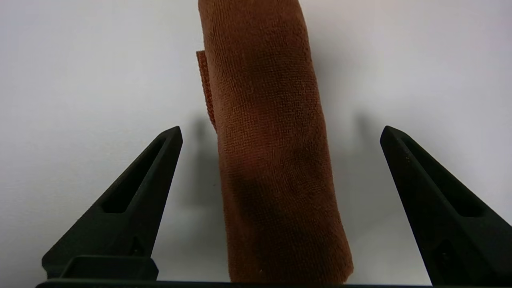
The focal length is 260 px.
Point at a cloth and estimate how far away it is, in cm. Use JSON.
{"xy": [287, 239], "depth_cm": 11.7}
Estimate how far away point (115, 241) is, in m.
0.064
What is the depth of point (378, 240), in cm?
18.1
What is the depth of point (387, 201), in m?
0.185
